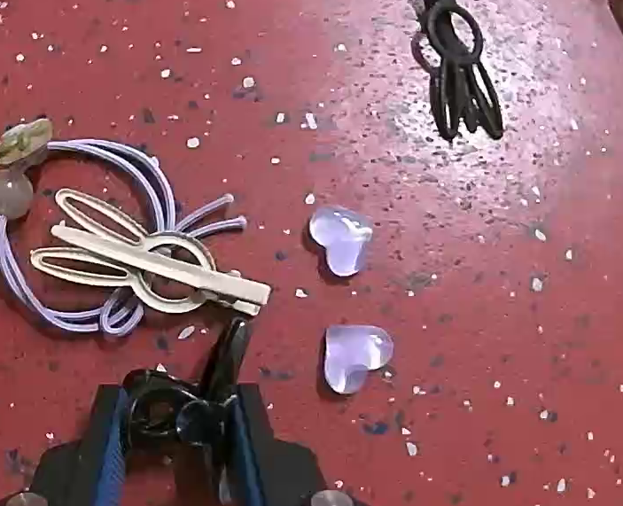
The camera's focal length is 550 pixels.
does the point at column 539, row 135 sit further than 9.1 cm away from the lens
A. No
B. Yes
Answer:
B
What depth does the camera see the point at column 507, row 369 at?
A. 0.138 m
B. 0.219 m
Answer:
A
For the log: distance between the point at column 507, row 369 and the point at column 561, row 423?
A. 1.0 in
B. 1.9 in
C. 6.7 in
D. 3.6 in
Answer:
A
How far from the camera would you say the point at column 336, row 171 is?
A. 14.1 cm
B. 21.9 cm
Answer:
A
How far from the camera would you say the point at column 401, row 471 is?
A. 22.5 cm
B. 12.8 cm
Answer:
B
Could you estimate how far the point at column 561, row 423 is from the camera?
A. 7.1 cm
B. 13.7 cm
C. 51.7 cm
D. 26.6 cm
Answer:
B
